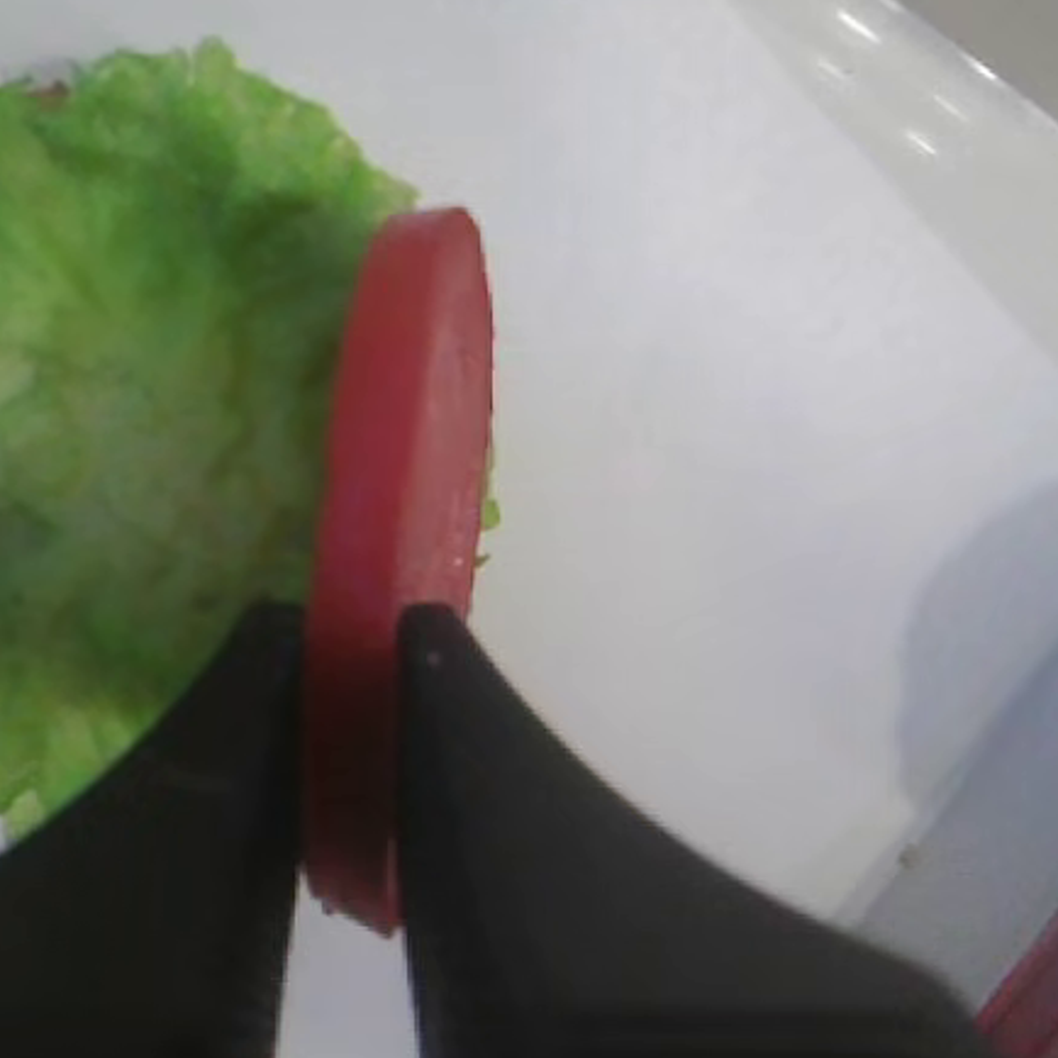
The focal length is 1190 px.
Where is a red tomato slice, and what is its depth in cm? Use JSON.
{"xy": [401, 513], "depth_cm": 10.5}
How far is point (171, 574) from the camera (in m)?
0.18
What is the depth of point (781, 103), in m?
0.19
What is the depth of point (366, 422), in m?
0.11
